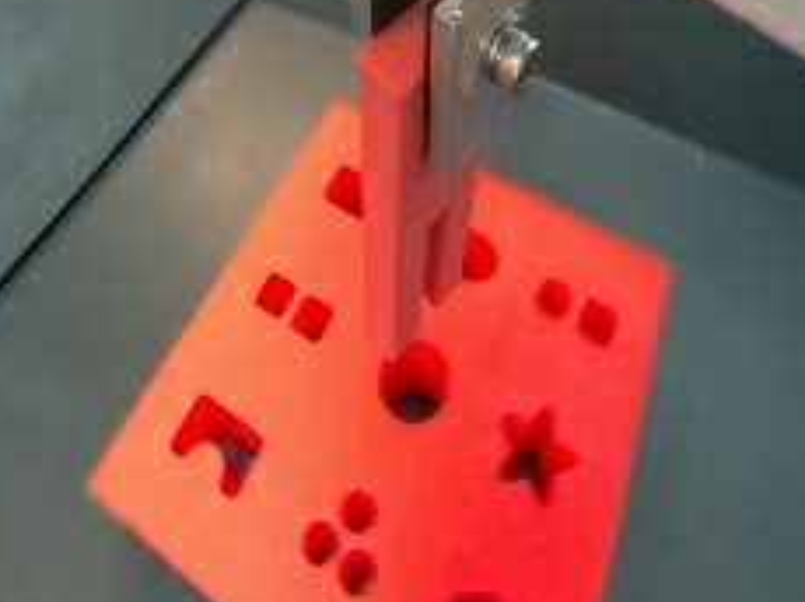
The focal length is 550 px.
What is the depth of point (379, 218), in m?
0.157
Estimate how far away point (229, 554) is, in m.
0.246
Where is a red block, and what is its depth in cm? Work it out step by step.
Position in the image: (344, 505)
Opposite edges: (193, 323), (612, 533)
Size in pixels = sqrt((612 - 193)^2 + (533 - 323)^2) = 469 px
Physical size: about 22.6 cm
Distance from the camera = focal length * physical size / size in pixels = 550 * 22.6 / 469 = 26.5 cm
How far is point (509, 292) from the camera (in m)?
0.306
